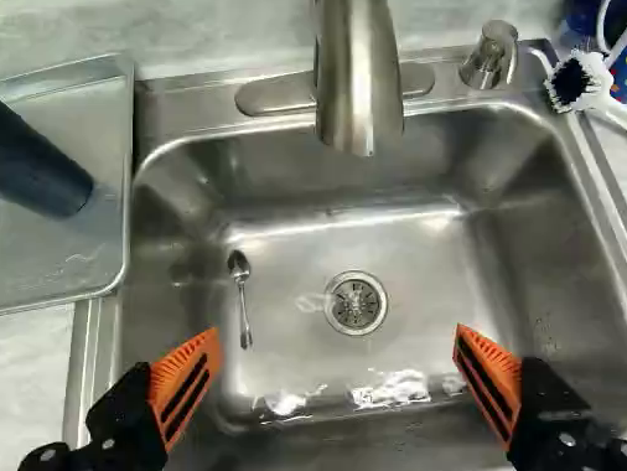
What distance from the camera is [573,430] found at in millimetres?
93

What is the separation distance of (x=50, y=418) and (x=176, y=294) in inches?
6.90

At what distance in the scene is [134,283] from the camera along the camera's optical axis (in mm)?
343

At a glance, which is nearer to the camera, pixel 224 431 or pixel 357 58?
pixel 357 58

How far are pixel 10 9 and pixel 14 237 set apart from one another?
26.6 cm

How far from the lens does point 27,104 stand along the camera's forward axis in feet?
1.452

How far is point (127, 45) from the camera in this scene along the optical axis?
0.422 meters

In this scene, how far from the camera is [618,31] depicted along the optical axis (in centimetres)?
35.0

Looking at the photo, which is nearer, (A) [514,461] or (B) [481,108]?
(A) [514,461]

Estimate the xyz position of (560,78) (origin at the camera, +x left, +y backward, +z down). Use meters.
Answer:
(-0.311, -0.366, -0.197)

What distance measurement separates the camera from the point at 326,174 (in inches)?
18.99

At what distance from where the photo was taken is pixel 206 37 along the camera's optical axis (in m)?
0.422

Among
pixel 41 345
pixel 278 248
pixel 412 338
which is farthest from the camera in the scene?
pixel 278 248

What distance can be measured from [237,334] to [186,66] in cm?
40.7

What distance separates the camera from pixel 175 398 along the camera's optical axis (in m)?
0.130

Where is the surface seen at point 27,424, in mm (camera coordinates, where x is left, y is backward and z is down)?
(283, -290, 187)

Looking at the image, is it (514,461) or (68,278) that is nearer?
(514,461)

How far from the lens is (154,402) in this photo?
119mm

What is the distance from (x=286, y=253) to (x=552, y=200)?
0.414 meters

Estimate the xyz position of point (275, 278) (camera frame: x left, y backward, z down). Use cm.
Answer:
(6.6, -53.8, 7.9)

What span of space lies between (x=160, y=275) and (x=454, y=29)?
52.3 centimetres

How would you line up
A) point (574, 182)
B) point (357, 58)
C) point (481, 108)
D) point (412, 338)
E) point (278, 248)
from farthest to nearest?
point (278, 248) → point (412, 338) → point (481, 108) → point (574, 182) → point (357, 58)

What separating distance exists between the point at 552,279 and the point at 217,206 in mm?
515
